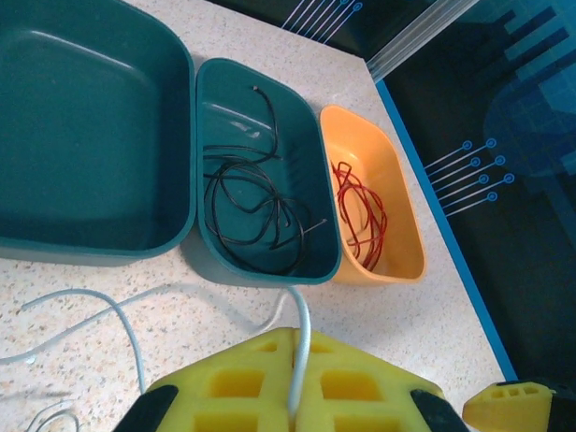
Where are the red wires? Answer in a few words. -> in the orange tray
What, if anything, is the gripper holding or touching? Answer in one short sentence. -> The gripper is holding a pale, whitish wire between its yellow fingers.
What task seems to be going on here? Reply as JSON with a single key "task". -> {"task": "sorting wires into trays by colour"}
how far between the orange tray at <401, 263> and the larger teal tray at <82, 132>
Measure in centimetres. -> 40.9 cm.
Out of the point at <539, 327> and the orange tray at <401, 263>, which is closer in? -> The orange tray at <401, 263>.
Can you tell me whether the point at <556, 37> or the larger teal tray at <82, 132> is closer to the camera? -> The larger teal tray at <82, 132>.
